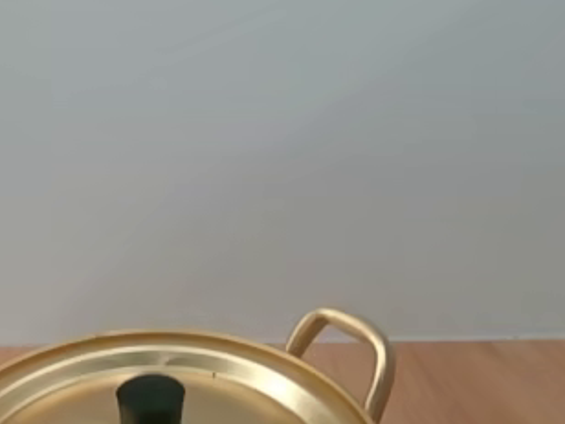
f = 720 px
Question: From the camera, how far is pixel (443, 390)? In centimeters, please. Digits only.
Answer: 41.1

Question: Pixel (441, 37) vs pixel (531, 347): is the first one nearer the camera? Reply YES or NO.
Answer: YES

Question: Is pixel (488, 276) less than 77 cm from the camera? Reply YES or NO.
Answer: YES

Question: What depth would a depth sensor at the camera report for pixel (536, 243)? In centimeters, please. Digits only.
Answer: 44.4

